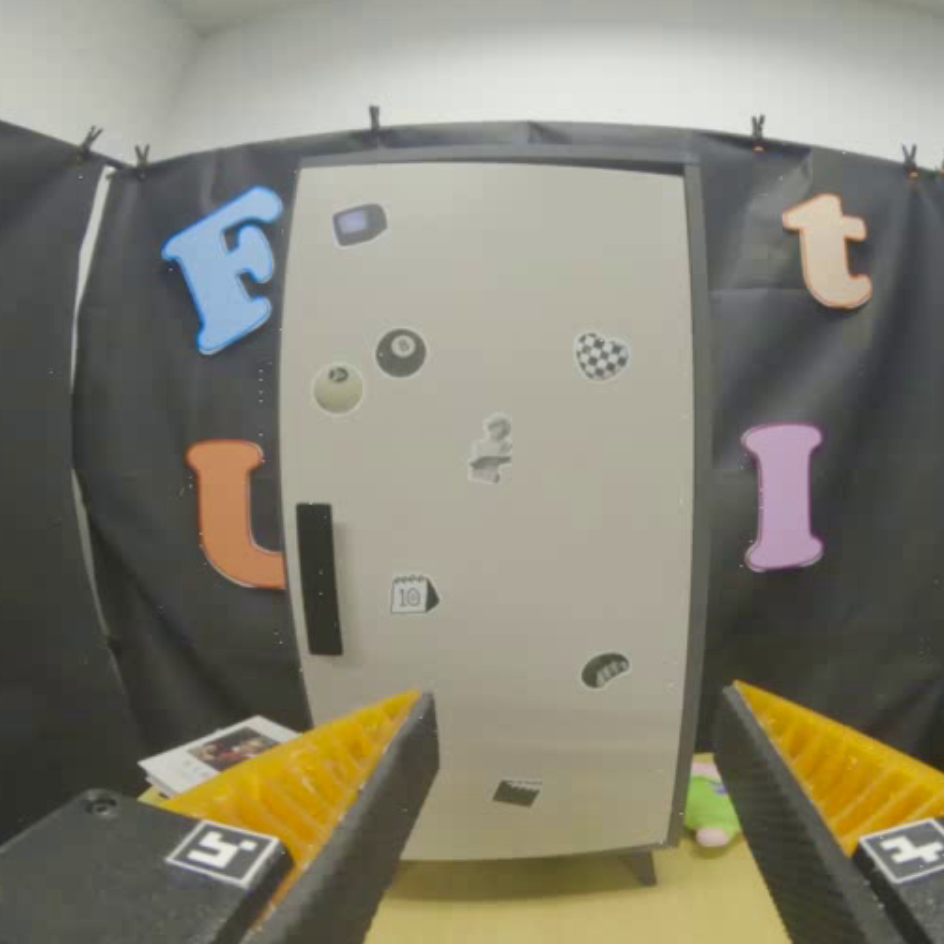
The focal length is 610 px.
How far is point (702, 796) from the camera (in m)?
0.683
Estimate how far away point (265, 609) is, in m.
0.939
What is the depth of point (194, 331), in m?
0.998
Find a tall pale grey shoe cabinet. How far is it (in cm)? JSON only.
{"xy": [496, 511], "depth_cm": 51.9}
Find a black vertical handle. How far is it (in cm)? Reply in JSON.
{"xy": [318, 578], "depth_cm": 49.5}
